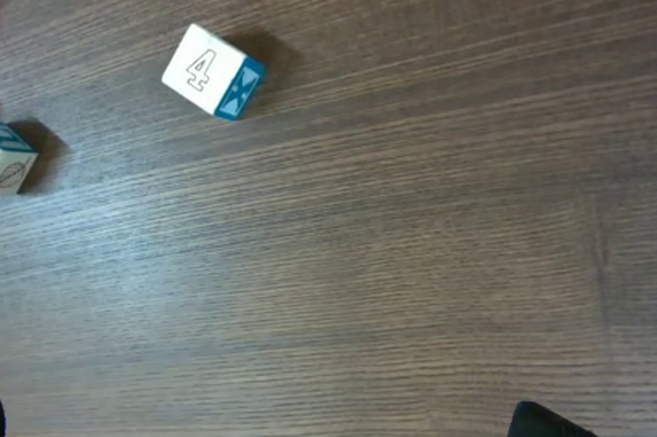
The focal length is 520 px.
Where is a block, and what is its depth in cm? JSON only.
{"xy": [212, 74], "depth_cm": 22.9}
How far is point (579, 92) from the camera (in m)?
0.214
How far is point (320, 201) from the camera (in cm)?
25.0
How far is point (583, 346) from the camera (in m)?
0.221
